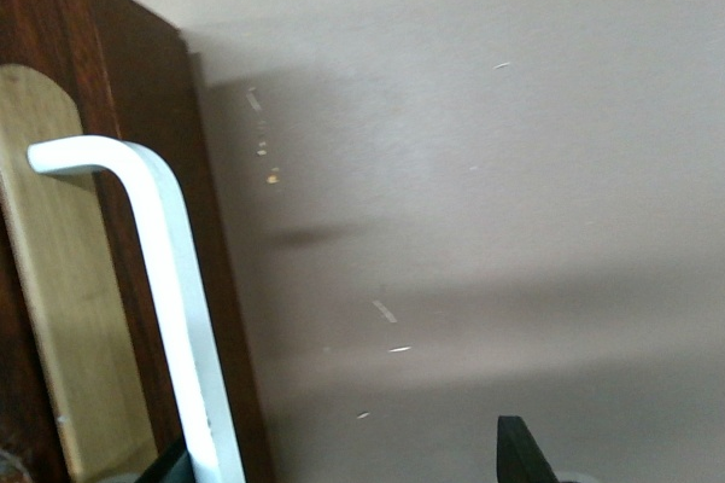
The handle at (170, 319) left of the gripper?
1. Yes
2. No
1.
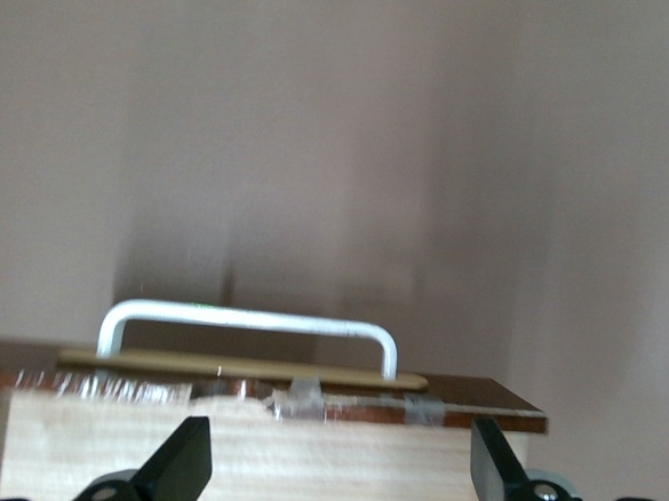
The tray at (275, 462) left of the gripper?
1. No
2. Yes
2.
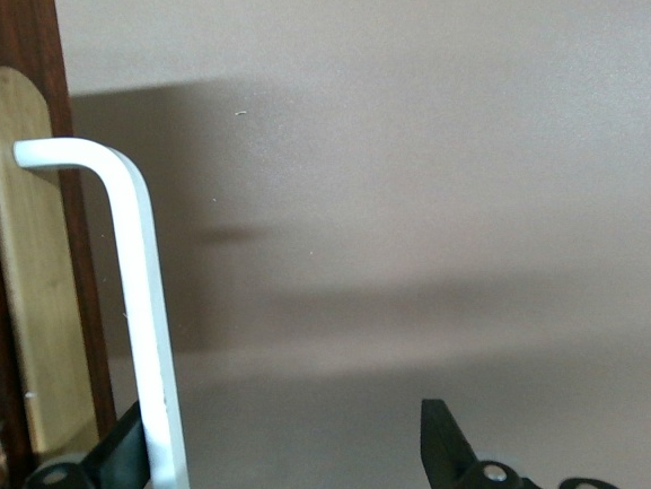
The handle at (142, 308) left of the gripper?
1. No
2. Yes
2.
